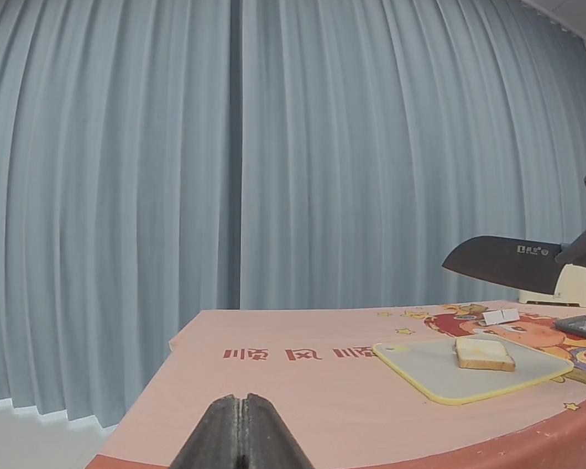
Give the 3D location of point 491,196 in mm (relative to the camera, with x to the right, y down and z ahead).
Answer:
(1026, -205, 1376)

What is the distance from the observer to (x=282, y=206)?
4.012 ft

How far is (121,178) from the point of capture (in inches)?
44.01

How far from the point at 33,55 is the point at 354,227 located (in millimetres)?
1929

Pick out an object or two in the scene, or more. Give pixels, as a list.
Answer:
- toaster [575,283]

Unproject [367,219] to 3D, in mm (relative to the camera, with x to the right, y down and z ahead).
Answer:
(333, -68, 1285)

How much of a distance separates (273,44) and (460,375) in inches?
57.89

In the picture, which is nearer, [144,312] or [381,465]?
[381,465]

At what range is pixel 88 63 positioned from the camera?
1.096m

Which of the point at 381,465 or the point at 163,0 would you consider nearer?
the point at 381,465

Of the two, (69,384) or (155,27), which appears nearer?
(69,384)

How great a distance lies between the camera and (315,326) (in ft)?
1.893

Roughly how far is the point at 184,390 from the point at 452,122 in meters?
1.613

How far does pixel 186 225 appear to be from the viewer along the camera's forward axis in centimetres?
113.4

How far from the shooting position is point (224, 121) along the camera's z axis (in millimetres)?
1173

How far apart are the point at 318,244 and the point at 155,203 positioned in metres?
0.728

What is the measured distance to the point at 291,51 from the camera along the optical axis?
126.2 centimetres

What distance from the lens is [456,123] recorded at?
136.7 cm
